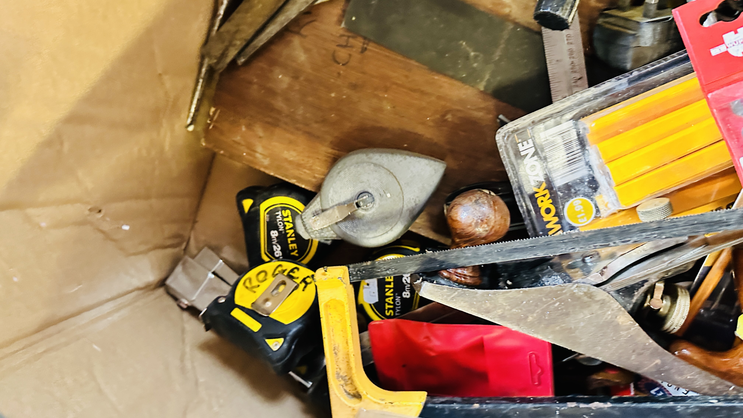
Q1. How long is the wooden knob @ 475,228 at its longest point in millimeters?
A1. 63 mm.

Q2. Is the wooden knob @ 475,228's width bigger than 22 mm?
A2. Yes.

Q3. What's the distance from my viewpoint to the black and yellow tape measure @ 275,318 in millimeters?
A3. 369 mm.

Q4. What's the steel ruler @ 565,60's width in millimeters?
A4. 26 mm.

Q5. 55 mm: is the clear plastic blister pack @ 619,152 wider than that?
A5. Yes.

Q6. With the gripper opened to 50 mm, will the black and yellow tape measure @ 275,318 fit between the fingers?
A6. No.

